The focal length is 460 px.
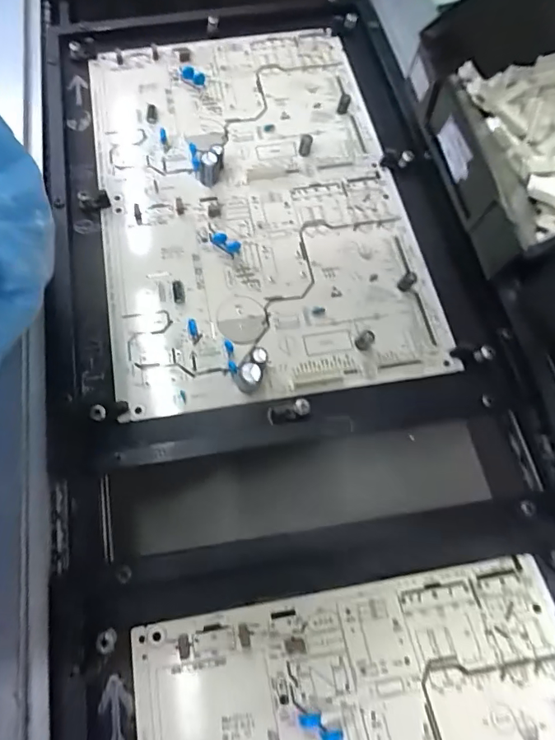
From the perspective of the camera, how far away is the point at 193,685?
22.3 centimetres

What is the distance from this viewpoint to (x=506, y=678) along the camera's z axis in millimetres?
244

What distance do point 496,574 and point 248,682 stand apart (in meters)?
0.129

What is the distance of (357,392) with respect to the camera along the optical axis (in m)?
0.275

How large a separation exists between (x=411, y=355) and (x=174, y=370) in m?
0.138

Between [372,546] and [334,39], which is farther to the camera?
[334,39]

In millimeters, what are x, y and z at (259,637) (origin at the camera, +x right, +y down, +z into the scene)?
(-12, 120, 233)

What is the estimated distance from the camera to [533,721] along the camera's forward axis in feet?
0.786

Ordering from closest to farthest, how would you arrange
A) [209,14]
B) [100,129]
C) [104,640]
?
[104,640]
[100,129]
[209,14]

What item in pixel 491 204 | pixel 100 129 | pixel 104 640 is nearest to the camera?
pixel 104 640

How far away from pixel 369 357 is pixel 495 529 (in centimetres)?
10.3

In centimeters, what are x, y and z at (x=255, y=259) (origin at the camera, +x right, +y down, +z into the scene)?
(-1.6, -7.3, 28.6)

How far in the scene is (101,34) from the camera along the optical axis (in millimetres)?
310

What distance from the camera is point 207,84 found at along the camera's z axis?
318 mm

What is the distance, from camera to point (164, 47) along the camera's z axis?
32.3 cm

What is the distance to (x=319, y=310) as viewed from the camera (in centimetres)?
28.1

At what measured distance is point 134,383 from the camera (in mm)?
254

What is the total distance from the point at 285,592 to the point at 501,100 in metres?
0.313

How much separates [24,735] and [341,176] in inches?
13.57

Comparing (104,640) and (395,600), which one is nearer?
(104,640)

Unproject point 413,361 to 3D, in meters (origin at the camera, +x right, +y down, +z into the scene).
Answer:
(0.075, -0.009, 0.284)

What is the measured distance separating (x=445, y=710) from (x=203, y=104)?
0.373 meters
